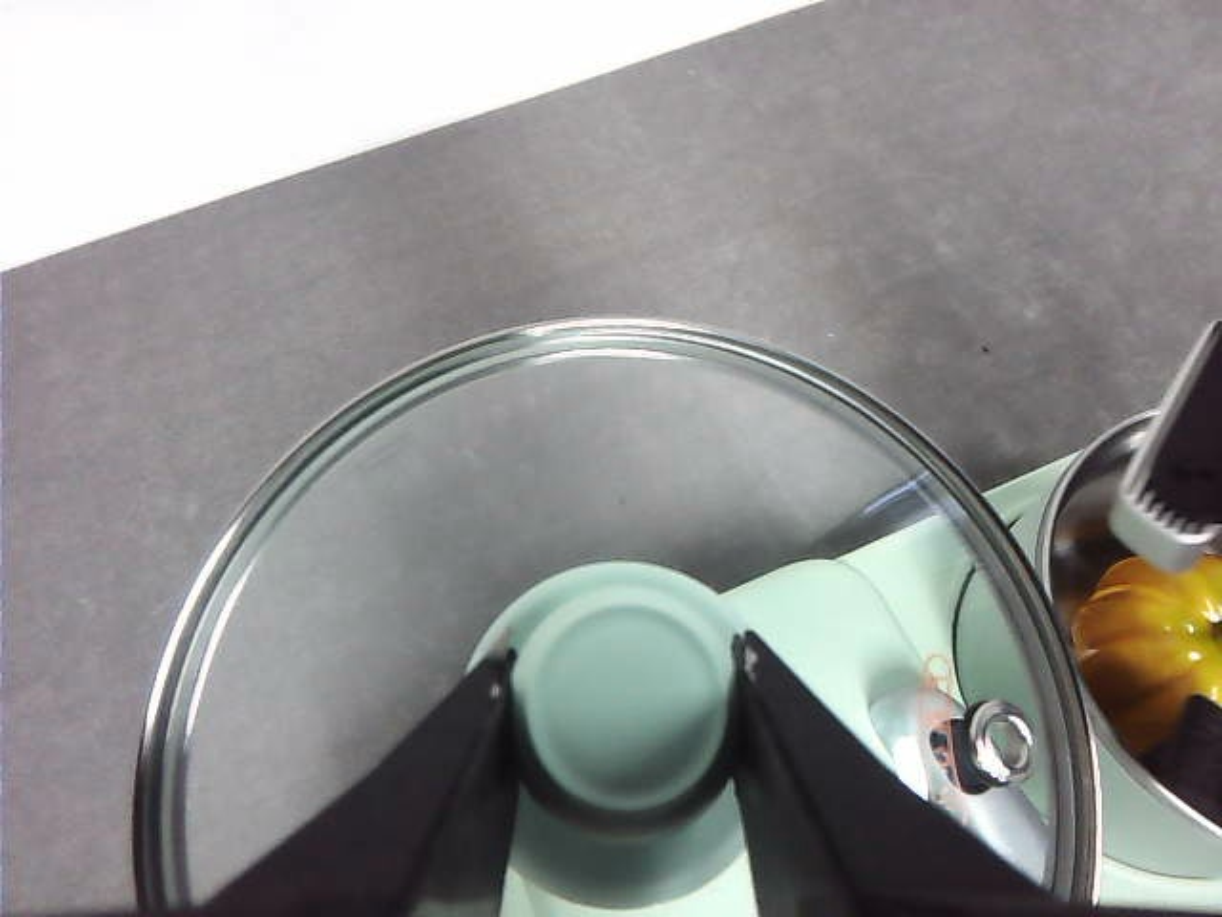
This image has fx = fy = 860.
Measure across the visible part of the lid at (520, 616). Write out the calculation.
Real size ≈ 14.9 cm
Edges: (180, 616), (1049, 616)
Apparent size = 1049 - 180 = 869 px
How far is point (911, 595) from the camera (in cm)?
36.6
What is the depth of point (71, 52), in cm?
42.3
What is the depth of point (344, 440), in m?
0.157
